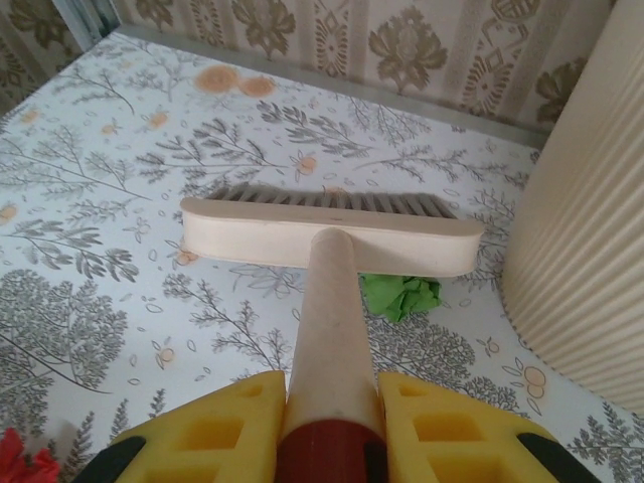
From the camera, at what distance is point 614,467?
188 millimetres

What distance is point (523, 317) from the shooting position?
21.1 centimetres

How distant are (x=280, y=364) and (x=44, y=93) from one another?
1.115ft

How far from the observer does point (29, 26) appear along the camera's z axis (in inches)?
15.86

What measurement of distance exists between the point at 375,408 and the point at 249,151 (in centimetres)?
25.8

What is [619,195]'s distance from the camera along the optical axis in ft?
0.413

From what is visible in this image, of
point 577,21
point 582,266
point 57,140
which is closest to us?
point 582,266

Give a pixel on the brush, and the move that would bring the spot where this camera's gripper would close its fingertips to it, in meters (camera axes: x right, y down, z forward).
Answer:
(332, 234), offset (0.002, -0.038, 0.085)

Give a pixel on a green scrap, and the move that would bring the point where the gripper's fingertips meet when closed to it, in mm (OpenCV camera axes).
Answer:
(401,296), offset (42, -5, 125)

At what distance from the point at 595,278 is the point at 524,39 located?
0.215m

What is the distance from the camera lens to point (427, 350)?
0.725 feet

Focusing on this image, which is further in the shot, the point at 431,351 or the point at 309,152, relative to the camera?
the point at 309,152

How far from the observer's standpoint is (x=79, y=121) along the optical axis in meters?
0.335

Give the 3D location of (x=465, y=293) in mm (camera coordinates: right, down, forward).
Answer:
(85, 32, 238)

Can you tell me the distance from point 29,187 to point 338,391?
1.055 feet

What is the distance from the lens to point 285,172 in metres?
0.295

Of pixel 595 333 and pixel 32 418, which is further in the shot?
pixel 32 418

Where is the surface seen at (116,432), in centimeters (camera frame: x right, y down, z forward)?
(-11.0, 10.0, 20.4)

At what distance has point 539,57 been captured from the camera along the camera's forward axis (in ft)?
0.950
